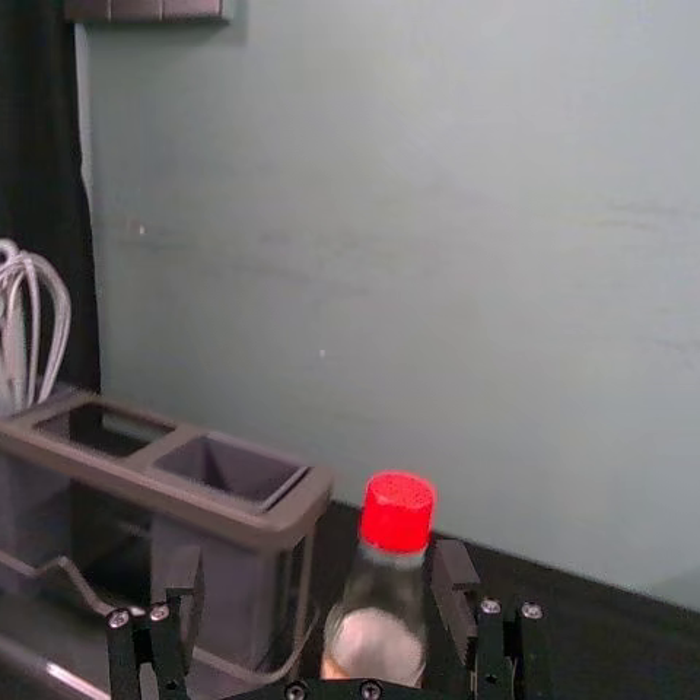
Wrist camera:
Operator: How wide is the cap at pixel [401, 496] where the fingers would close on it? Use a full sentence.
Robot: The true width of the cap at pixel [401, 496] is 2.8 cm.
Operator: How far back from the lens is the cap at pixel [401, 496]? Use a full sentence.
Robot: In this image, the depth of the cap at pixel [401, 496] is roughly 23.9 cm.
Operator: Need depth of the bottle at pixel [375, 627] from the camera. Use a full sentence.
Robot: Along the camera's viewing axis, the bottle at pixel [375, 627] is 25.0 cm out.
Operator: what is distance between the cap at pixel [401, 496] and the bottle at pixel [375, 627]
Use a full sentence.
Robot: A string stretched from the cap at pixel [401, 496] to the bottle at pixel [375, 627] would measure 6.2 cm.
